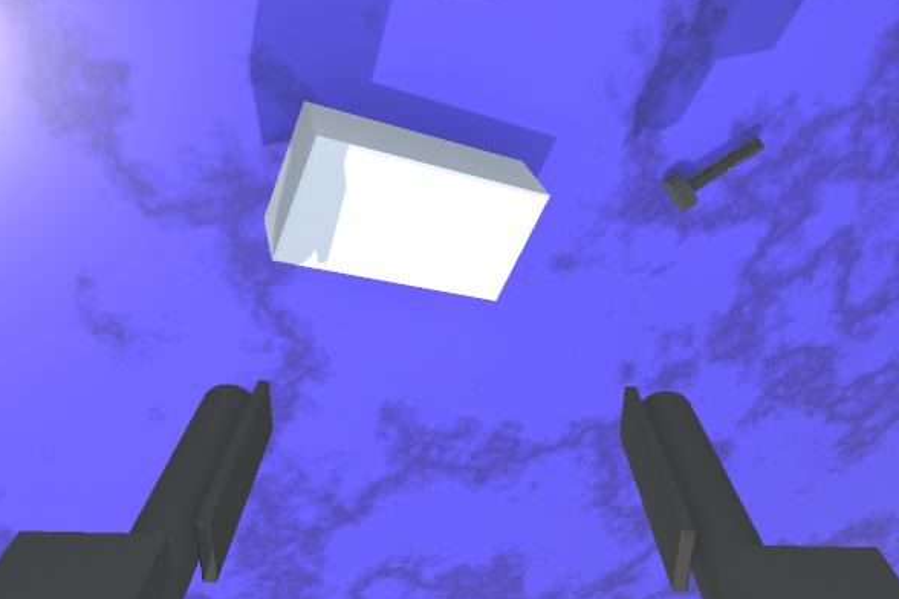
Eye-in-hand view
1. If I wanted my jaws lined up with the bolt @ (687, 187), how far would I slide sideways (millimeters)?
Probably 73 mm to the right.
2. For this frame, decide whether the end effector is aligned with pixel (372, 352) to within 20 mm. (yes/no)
no
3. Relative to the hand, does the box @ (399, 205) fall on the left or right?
My answer: left.
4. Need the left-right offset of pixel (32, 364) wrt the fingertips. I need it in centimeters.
It comes to 11.7 cm to the left.
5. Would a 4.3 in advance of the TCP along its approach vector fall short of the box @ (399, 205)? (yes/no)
no
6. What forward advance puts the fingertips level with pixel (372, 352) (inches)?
3.1 in more.
